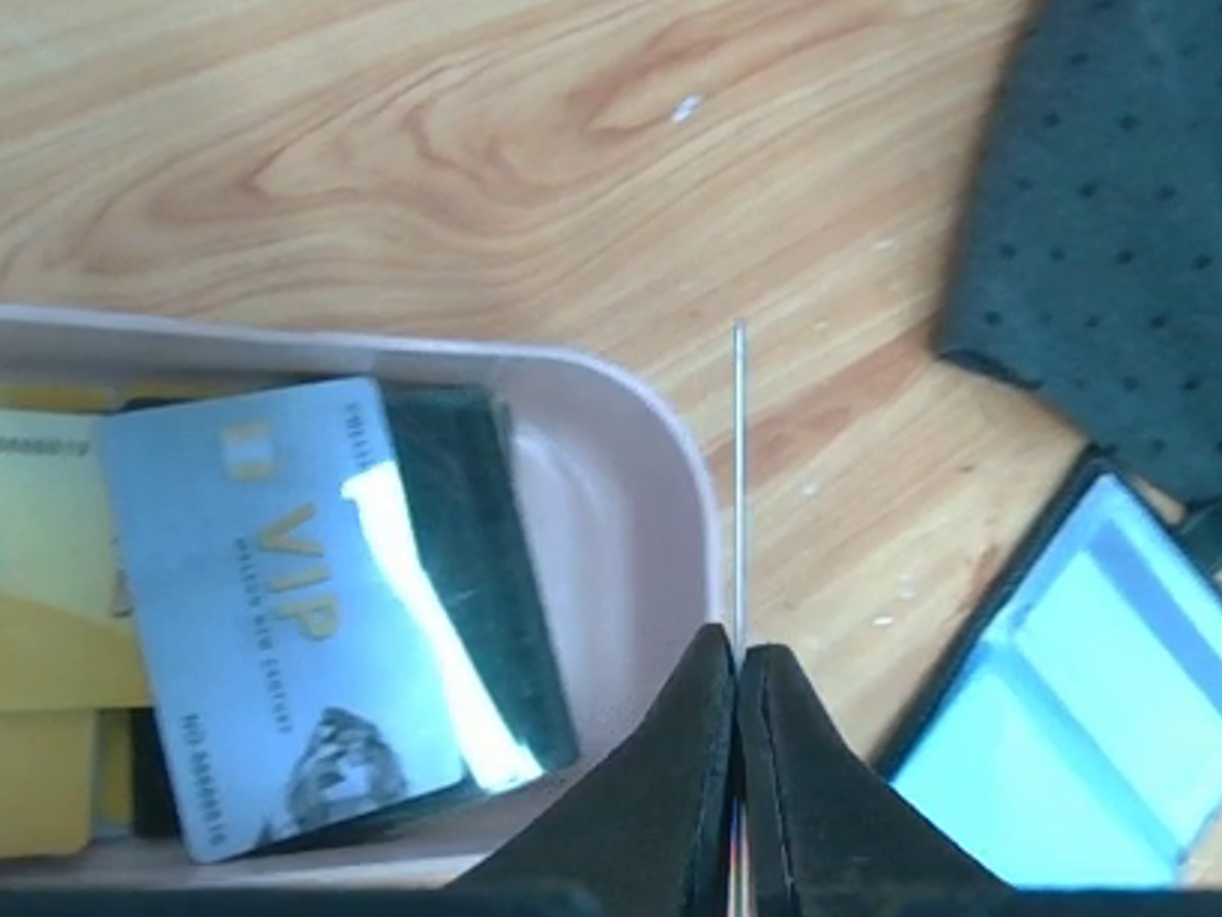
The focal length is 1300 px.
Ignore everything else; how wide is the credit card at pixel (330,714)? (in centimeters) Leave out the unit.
5.4
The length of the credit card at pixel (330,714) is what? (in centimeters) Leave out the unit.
8.5
